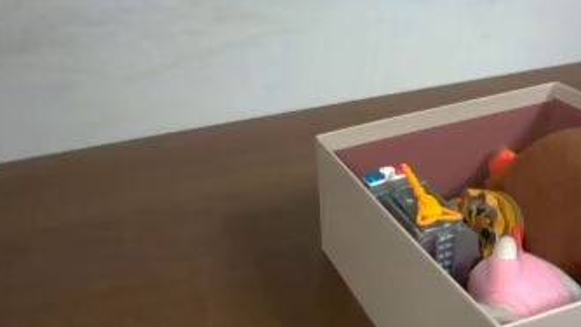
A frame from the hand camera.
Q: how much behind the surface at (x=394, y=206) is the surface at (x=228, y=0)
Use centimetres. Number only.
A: 25.9
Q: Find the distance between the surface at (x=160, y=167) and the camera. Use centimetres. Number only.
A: 55.3
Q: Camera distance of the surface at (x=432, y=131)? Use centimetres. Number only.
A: 39.7
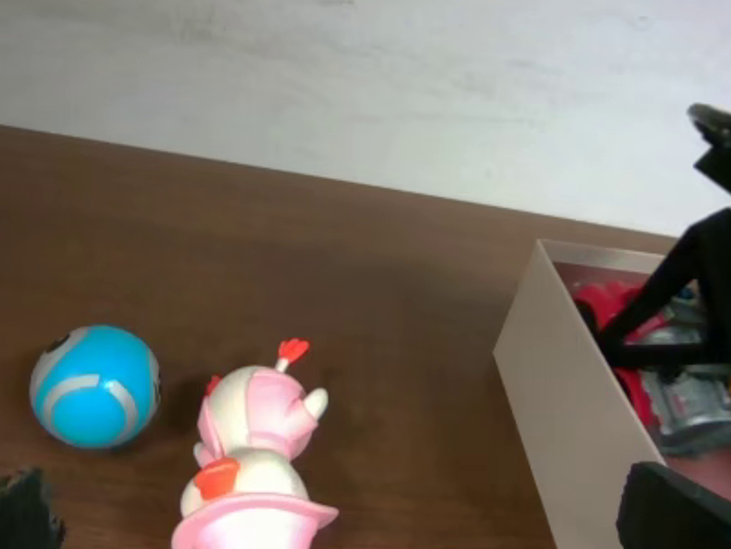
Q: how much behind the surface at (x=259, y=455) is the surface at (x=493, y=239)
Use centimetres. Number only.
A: 32.2
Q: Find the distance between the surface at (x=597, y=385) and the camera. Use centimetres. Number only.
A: 28.0
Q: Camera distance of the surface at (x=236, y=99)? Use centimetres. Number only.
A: 58.8
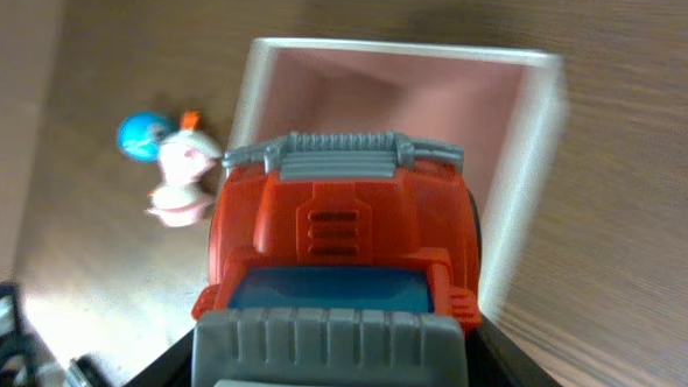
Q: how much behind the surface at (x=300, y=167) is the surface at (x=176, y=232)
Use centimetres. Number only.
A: 38.5
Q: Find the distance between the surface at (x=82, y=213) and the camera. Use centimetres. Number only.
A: 60.3
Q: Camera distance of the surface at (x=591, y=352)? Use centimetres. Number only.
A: 23.6
